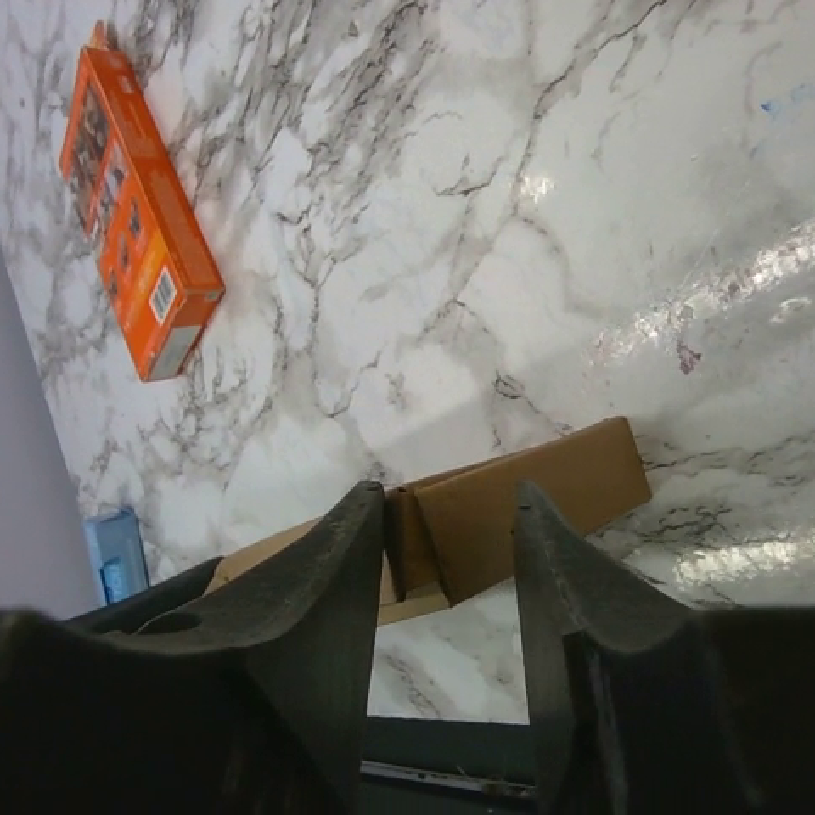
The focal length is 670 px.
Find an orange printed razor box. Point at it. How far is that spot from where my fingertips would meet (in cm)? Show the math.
Where the fingertips would meet: pixel (451, 499), depth ≈ 14.9 cm
Orange printed razor box: pixel (158, 270), depth ≈ 36.4 cm
Forward = object depth - fingertip depth = 36.4 - 14.9 = 21.5 cm
Right of the fingertips ≈ -17.0 cm
Down from the fingertips ≈ -9.7 cm
Total distance = √(forward² + right² + down²) = √(21.5² + (-17.0)² + (-9.7)²) = 29.1 cm
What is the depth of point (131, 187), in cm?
37.0
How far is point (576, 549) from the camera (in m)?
0.10
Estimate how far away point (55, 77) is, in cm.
49.6
